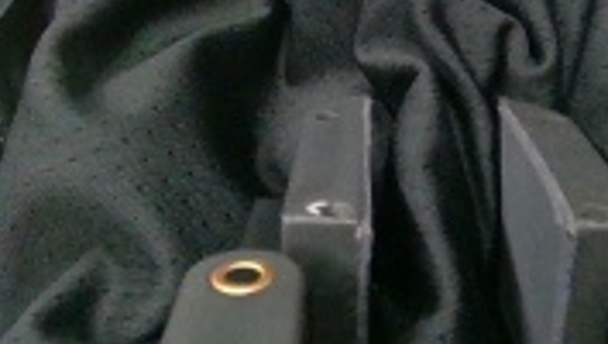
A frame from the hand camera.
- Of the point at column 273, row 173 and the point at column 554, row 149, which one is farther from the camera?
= point at column 273, row 173
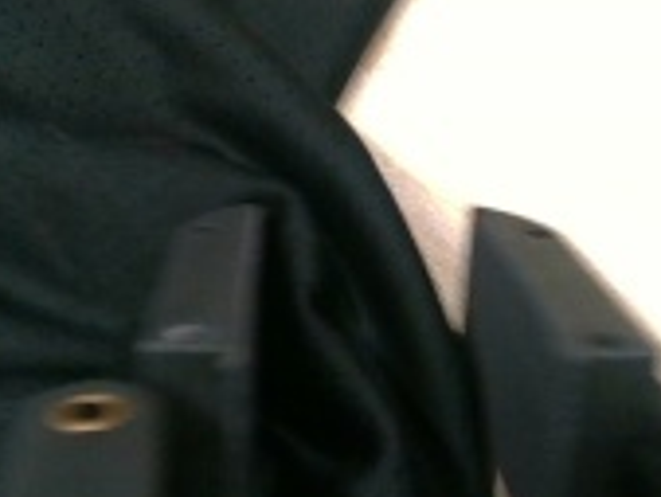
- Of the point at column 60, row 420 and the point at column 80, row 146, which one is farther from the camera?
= point at column 80, row 146
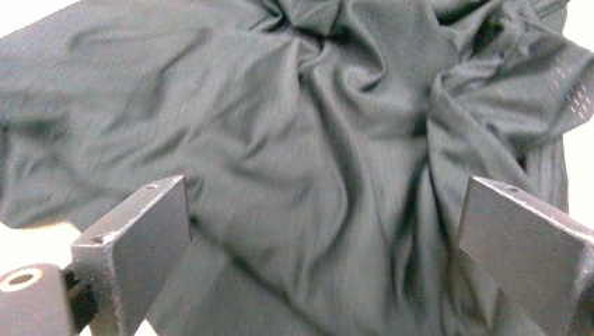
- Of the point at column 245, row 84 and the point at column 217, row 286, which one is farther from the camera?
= point at column 245, row 84
